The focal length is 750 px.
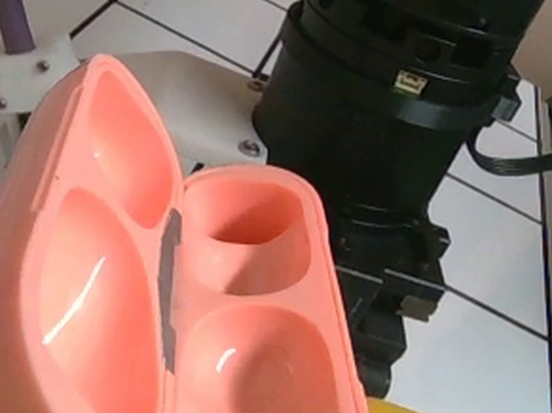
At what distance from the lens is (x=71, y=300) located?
67mm

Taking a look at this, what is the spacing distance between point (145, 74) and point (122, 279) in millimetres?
145

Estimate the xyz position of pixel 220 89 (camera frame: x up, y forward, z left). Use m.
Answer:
(0.034, 0.217, 0.016)

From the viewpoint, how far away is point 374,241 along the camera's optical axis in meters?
0.198

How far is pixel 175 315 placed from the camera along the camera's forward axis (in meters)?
0.082

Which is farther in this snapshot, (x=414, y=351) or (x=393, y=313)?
(x=414, y=351)

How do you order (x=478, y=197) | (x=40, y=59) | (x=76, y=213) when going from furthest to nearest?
(x=478, y=197) → (x=40, y=59) → (x=76, y=213)

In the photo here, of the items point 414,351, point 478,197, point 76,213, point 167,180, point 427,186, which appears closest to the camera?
point 76,213

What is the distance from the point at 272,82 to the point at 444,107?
0.049 m

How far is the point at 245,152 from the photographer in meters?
0.198

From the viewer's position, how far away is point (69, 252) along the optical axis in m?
0.069

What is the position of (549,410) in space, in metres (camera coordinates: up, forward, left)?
(-0.094, 0.358, -0.126)

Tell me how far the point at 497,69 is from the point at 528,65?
0.533 meters

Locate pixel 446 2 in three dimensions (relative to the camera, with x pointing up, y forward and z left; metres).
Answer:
(0.046, 0.170, -0.039)

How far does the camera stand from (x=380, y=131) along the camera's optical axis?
189 millimetres

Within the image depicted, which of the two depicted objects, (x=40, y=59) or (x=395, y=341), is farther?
(x=395, y=341)

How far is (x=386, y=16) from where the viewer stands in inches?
6.96

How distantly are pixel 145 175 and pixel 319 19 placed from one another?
10.6 centimetres

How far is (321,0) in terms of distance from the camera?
0.611ft

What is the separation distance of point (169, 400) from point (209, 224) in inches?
1.23

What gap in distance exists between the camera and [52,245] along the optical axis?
0.220 ft

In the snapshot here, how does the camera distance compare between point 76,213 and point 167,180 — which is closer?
point 76,213
